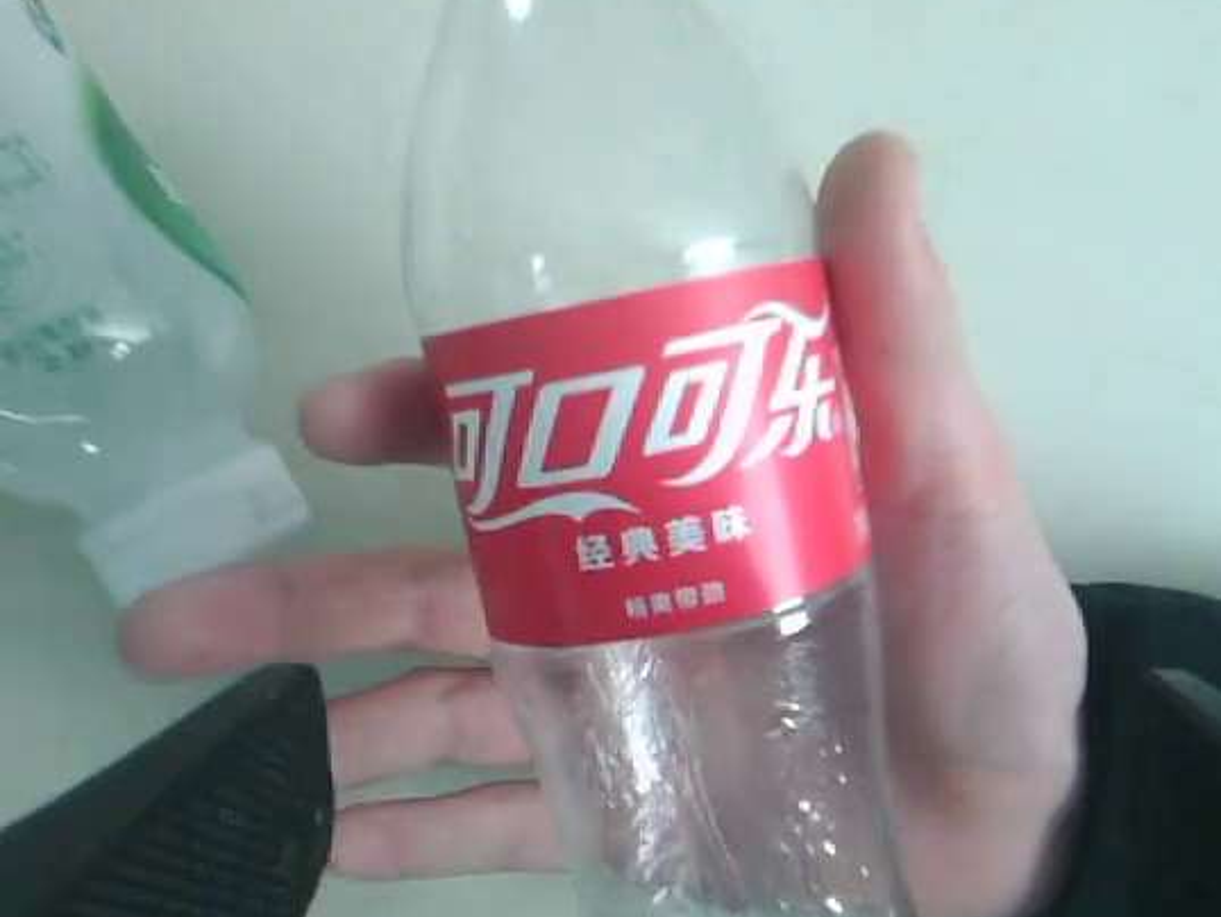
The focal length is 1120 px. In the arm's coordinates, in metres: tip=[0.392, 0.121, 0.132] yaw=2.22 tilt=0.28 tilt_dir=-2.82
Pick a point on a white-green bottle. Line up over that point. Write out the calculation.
White-green bottle: pixel (128, 346)
Where the gripper would land: (706, 658)
Offset right in the image ~ -0.102 m
Offset up in the image ~ 0.040 m
Image right, in the arm's axes = (cos(yaw), sin(yaw)) = (cos(2.22), sin(2.22)) = (-0.605, 0.797)
Image up, in the arm's axes = (-sin(yaw), cos(yaw)) = (-0.797, -0.605)
Move = offset right * image right + offset up * image up = -0.102 * (-0.605, 0.797) + 0.040 * (-0.797, -0.605) = (0.030, -0.105) m
Goal = tip + move = (0.392, 0.121) + (0.030, -0.105) = (0.422, 0.016) m
Distance to move = sqrt(0.030**2 + (-0.105)**2) = 0.109 m
Lined up before the move (within 0.02 m)? 0.109 >= 0.02, so no
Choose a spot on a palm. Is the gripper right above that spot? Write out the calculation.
Palm: pixel (981, 618)
Where the gripper would land: (706, 658)
Offset right in the image ~ 0.050 m
Offset up in the image ~ -0.002 m
Image right, in the arm's axes = (cos(yaw), sin(yaw)) = (cos(2.22), sin(2.22)) = (-0.605, 0.797)
Image up, in the arm's axes = (-sin(yaw), cos(yaw)) = (-0.797, -0.605)
Move = offset right * image right + offset up * image up = 0.050 * (-0.605, 0.797) + (-0.002) * (-0.797, -0.605) = (-0.029, 0.041) m
Goal = tip + move = (0.392, 0.121) + (-0.029, 0.041) = (0.363, 0.162) m
Distance to move = sqrt((-0.029)**2 + 0.041**2) = 0.050 m
Lined up (within 0.02 m)? 0.050 >= 0.02, so no
